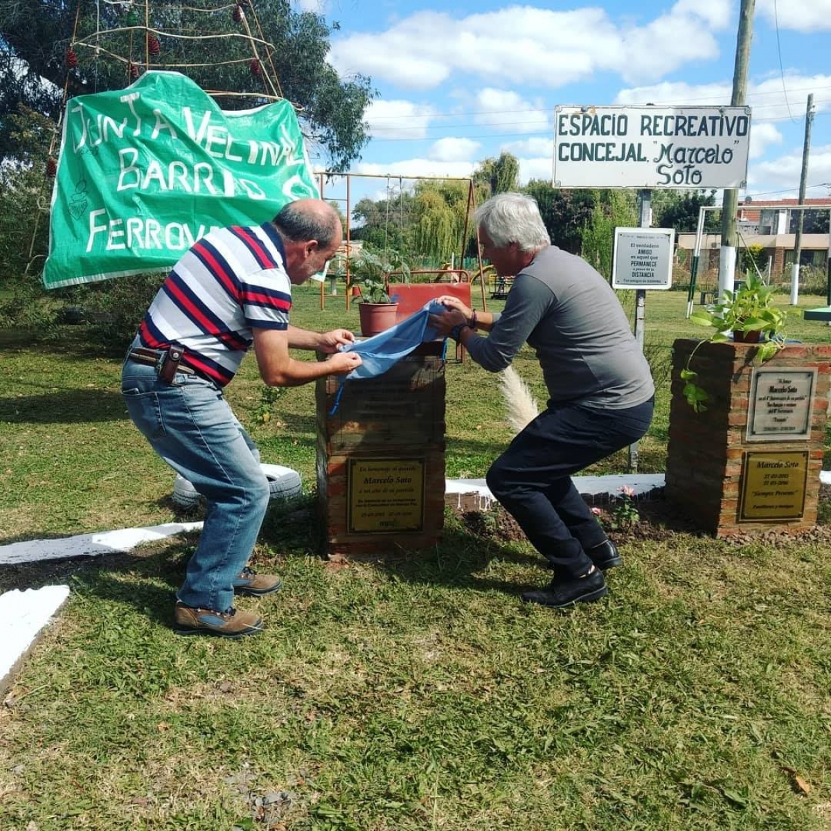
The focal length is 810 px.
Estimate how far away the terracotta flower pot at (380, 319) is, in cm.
460.2
